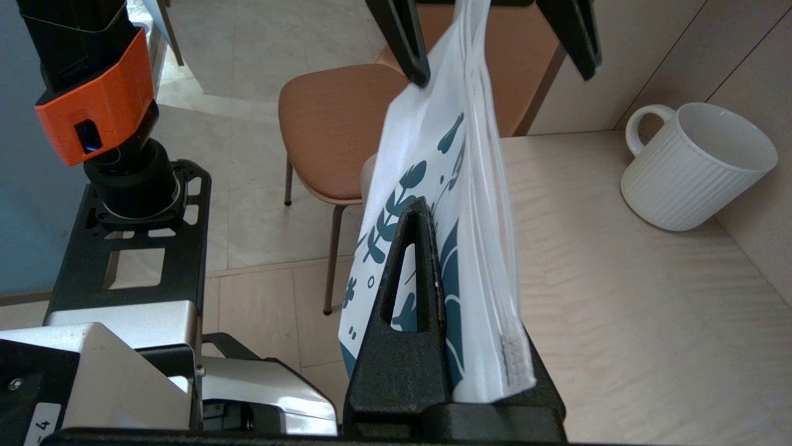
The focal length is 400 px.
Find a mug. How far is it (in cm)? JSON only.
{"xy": [693, 164], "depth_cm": 34.1}
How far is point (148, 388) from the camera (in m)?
0.283
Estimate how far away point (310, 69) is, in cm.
176.7
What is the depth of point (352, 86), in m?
0.946
